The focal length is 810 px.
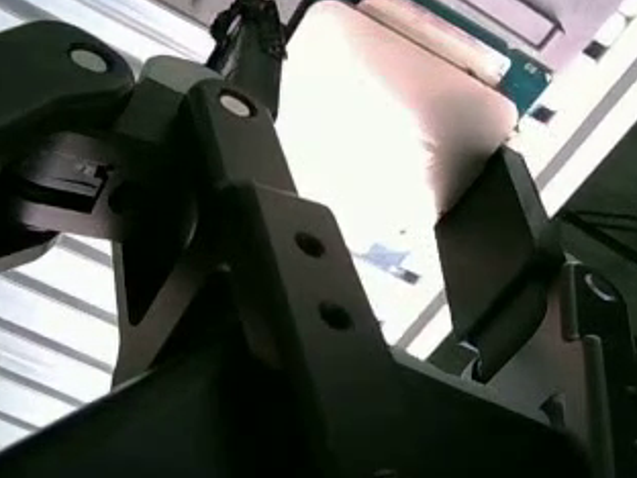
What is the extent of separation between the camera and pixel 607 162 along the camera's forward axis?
1335mm

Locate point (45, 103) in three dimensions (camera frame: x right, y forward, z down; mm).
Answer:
(-32, 95, -16)

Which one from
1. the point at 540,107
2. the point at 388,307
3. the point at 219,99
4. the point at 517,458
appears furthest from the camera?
the point at 388,307

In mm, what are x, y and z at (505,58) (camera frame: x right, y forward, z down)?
(33, 142, -32)

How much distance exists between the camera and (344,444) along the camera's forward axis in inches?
2.69

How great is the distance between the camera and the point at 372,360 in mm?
79

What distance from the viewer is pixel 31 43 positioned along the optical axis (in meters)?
0.10

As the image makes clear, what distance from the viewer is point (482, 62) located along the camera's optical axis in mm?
142

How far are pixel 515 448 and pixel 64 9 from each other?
34.4 cm

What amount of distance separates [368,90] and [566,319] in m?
0.05

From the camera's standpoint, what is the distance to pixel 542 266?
13.0 centimetres

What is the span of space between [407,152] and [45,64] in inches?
2.82

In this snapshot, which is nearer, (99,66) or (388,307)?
(99,66)

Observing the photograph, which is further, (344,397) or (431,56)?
(431,56)

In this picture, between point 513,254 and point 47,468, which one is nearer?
point 47,468

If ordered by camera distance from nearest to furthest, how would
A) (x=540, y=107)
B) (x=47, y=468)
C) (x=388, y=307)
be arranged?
(x=47, y=468) < (x=540, y=107) < (x=388, y=307)

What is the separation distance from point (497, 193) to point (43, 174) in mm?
80

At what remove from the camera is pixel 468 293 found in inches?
5.70

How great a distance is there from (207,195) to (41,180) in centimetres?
2.4

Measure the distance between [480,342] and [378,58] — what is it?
0.169ft

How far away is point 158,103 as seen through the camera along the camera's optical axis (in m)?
0.11

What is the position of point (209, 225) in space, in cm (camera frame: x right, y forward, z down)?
(-1.3, 9.5, -0.2)

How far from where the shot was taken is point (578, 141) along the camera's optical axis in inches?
15.80
